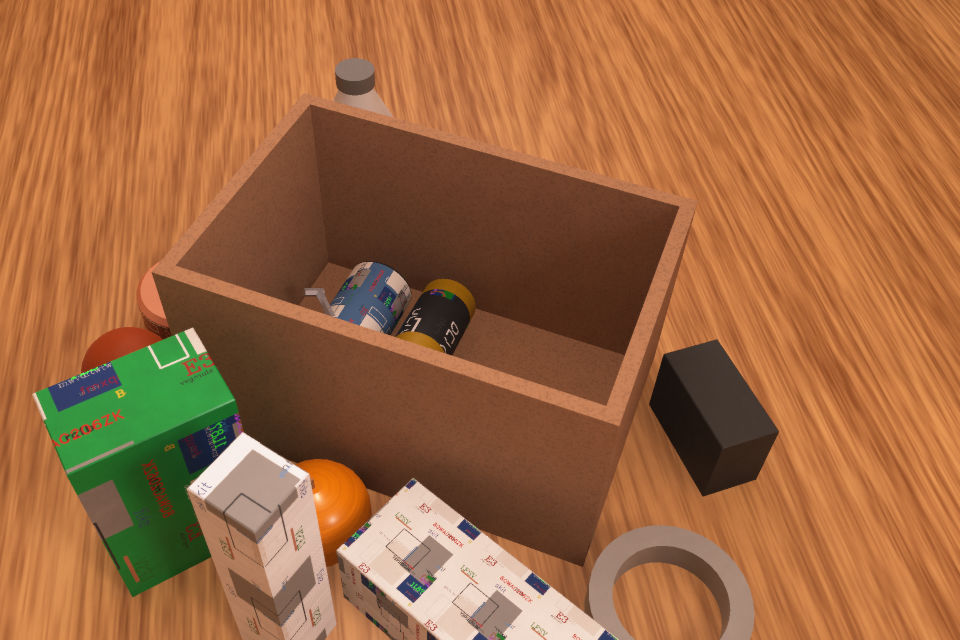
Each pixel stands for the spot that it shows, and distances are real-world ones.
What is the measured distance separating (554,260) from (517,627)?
0.285 m

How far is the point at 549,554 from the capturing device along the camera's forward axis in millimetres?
666

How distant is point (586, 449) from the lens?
0.560 meters

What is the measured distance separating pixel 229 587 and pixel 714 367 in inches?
14.37

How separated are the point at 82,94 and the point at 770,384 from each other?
0.728 m

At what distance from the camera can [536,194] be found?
692mm

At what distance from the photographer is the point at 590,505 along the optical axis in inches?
23.70

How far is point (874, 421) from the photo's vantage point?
75.1 centimetres

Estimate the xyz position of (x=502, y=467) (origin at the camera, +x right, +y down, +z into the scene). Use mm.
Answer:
(14, 93, 608)

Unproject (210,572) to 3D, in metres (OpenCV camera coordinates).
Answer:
(-0.181, 0.170, 0.649)

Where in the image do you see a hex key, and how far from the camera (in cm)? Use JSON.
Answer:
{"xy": [321, 298], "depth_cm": 73.5}

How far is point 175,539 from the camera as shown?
617 mm

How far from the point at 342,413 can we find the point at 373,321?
119 mm

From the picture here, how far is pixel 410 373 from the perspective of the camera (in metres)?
0.571

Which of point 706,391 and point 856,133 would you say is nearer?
point 706,391

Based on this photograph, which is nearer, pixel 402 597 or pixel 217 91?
pixel 402 597

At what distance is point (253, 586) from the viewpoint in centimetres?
52.5

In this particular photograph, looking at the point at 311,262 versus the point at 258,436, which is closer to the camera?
the point at 258,436
